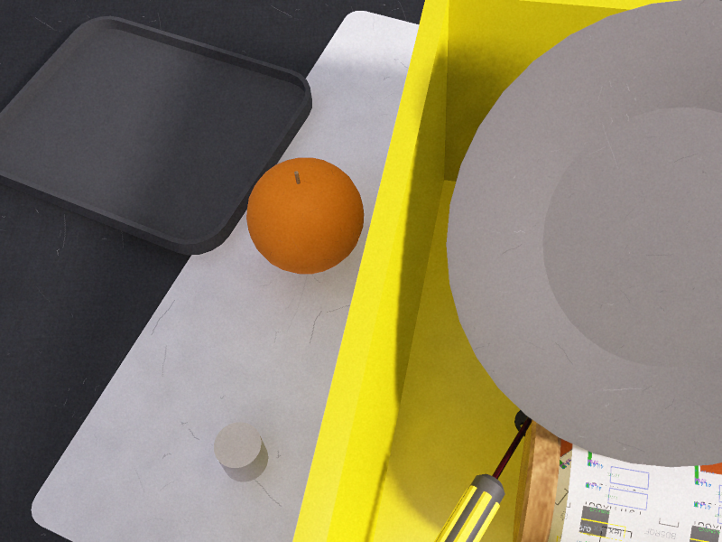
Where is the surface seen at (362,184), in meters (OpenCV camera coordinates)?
(0.001, -0.063, 0.613)

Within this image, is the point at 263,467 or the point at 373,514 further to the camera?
the point at 263,467

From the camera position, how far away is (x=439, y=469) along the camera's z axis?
493 mm

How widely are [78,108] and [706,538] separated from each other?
1.778 feet

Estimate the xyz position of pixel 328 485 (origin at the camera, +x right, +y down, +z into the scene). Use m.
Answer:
(-0.012, 0.083, 0.322)

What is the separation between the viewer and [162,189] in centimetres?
61.9

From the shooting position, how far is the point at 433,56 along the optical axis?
1.444ft

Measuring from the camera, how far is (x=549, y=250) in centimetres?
40.1

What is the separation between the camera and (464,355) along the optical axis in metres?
0.531

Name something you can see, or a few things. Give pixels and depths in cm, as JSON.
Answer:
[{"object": "cylinder", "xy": [241, 452], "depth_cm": 48.3}, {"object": "tray", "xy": [151, 132], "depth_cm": 65.0}]

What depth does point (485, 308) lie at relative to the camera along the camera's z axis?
398 millimetres

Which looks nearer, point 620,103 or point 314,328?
point 620,103

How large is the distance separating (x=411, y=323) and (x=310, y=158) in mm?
128

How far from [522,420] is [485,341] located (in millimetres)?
123

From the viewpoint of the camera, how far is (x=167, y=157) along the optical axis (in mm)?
635

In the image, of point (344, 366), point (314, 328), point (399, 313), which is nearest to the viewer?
point (344, 366)

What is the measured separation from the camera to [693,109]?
0.386 meters

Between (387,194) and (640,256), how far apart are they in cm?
12.5
